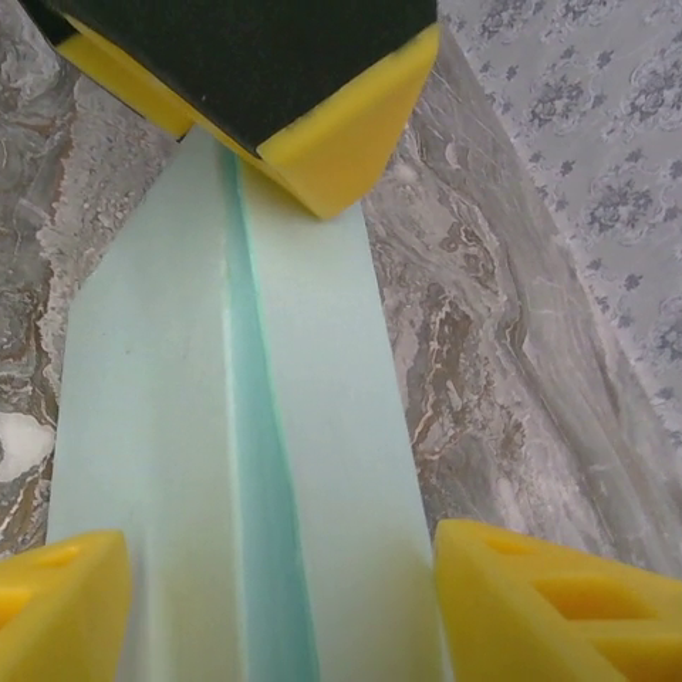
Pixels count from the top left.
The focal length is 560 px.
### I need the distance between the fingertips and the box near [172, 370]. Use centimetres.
4.1 centimeters

